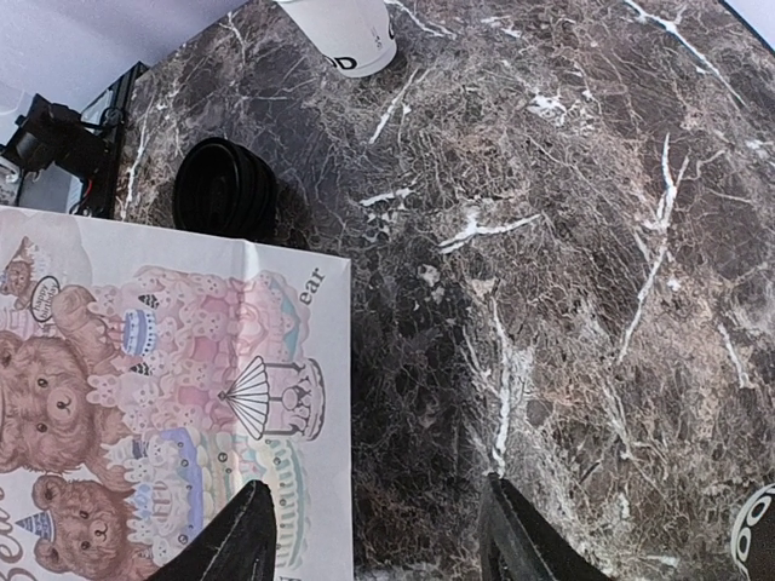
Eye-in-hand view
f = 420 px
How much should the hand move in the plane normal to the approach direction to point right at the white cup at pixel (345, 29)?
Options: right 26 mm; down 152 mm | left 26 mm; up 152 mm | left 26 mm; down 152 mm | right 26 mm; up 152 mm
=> left 26 mm; up 152 mm
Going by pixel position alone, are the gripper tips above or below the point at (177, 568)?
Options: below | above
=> above
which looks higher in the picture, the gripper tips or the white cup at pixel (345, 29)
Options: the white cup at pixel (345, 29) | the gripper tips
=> the white cup at pixel (345, 29)
